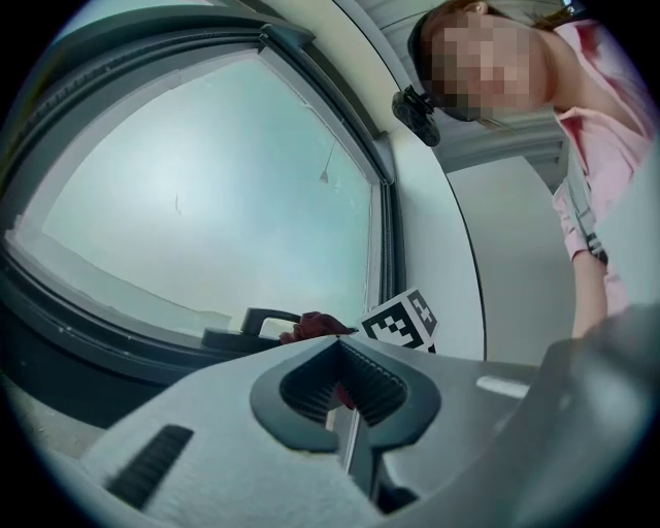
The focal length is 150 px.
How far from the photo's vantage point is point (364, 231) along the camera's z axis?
0.595m

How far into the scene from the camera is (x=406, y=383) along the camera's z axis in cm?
5.3

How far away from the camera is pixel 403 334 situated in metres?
0.151

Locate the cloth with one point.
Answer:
(315,327)

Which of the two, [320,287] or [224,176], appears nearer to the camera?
[224,176]

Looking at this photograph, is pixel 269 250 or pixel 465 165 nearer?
pixel 269 250

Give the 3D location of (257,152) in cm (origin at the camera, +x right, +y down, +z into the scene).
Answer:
(-15.7, -22.6, 26.7)

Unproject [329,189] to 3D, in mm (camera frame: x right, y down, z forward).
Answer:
(-10, -218, 452)

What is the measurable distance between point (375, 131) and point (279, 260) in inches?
53.19

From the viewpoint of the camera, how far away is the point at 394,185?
721 millimetres

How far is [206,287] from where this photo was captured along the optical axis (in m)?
0.178

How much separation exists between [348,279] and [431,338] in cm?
32.3

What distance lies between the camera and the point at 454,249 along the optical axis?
49.5 centimetres

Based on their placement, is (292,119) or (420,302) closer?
(420,302)

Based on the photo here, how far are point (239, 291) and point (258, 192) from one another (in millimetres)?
182

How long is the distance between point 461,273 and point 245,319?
62.3 centimetres

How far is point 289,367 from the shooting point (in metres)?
0.067

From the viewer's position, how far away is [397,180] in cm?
77.1
